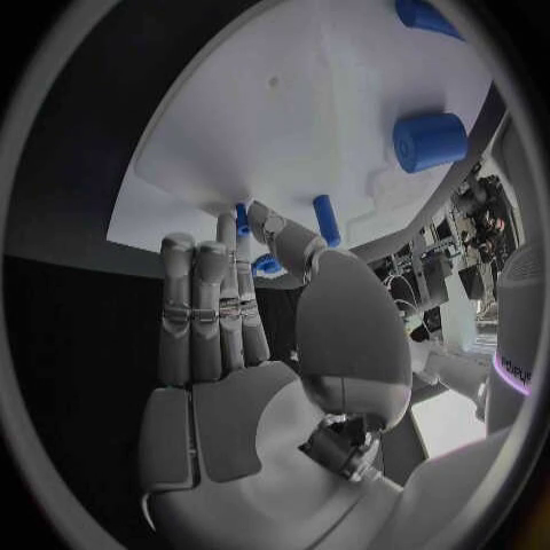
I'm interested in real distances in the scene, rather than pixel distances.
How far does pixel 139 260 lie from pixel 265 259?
0.686ft

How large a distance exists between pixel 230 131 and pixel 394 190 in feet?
0.642

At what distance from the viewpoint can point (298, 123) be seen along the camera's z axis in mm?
75

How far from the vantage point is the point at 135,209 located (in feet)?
0.319

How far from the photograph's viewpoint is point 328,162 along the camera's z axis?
106 mm

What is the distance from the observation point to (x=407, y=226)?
28.2 cm

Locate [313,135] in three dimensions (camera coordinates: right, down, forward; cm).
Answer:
(2.8, -7.3, 8.4)

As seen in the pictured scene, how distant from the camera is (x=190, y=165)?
81 mm

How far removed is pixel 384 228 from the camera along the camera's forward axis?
259 millimetres

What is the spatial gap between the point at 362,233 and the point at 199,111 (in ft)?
0.967

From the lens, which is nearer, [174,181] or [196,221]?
[174,181]

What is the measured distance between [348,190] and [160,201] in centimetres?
17.9

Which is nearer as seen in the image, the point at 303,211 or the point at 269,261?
the point at 303,211

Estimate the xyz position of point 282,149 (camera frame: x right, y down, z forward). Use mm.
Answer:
(8, -67, 90)

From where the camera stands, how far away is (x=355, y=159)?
105 millimetres

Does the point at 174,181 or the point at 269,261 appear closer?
the point at 174,181

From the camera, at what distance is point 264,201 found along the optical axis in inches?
5.24
